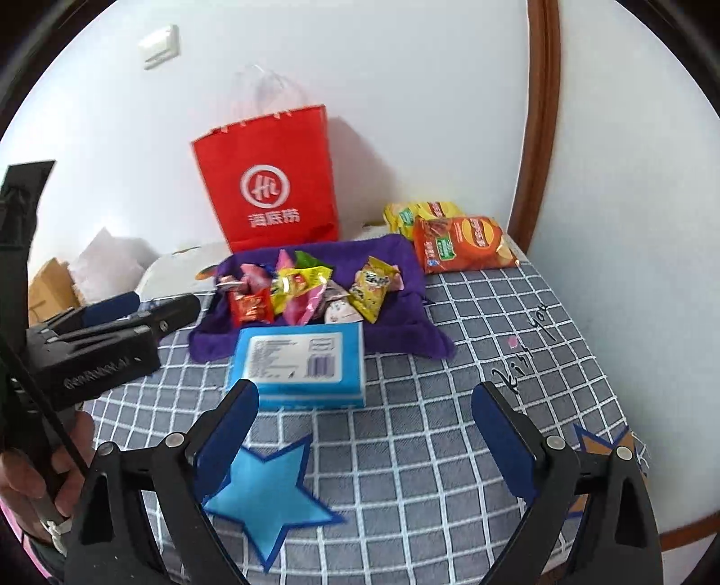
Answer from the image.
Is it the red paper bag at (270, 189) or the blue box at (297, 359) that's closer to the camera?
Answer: blue box
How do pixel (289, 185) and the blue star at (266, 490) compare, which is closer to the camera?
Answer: blue star at (266, 490)
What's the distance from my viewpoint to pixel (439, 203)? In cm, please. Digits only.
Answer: 54.5
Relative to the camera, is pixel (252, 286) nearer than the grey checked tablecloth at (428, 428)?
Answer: No.
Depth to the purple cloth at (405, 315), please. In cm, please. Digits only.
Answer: 38.7
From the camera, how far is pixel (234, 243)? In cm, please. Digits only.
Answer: 50.2
